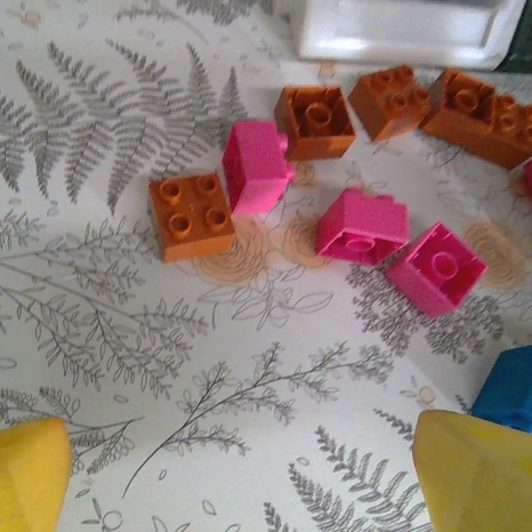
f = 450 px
> Suppose the picture is reflected across a vertical line. Would the orange brick at (195, 227) then sit to the left or right of the pink brick at (438, 271)?
right
> Approaching the orange brick at (195, 227) to sweep it apart from the pink brick at (438, 271): come at it from the right or left, in camera terms?
right
